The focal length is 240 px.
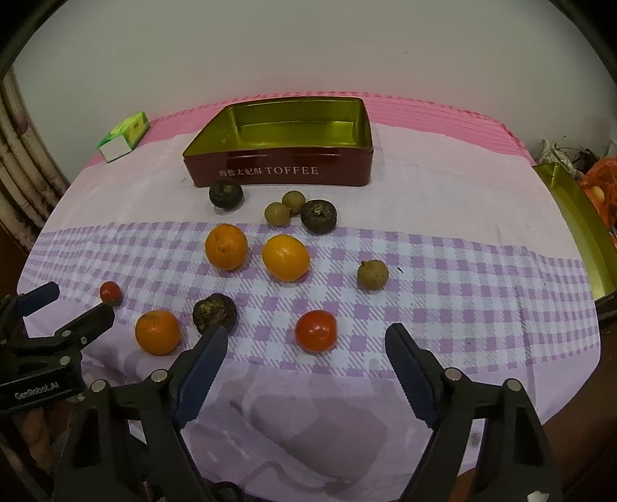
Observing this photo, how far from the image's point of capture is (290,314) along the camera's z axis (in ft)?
0.623

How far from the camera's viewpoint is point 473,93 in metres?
0.344

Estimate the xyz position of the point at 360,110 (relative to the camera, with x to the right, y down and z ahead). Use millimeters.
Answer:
(87, -243, 319)

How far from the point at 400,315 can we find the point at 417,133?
1.071 ft

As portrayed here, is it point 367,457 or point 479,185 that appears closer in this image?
point 367,457

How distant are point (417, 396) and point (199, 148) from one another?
36.2 centimetres

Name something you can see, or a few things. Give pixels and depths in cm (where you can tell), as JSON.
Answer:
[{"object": "empty red toffee tin", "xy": [282, 170], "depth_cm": 25.6}, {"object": "orange bag", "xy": [602, 185]}, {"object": "gold tin lid", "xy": [579, 228]}]

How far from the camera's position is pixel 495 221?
0.740 ft

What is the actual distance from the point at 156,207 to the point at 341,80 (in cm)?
45.5

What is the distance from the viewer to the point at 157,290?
0.209 meters

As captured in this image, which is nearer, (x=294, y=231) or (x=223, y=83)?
(x=294, y=231)

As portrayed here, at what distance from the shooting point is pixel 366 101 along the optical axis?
40.1 centimetres

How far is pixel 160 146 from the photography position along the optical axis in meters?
0.387

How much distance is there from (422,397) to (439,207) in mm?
234

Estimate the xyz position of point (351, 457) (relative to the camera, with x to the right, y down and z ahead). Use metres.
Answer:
(0.033, 0.142, 0.127)

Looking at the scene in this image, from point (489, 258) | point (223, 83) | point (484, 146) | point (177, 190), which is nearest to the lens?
point (489, 258)

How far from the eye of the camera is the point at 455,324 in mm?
172

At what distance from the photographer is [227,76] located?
1.363ft
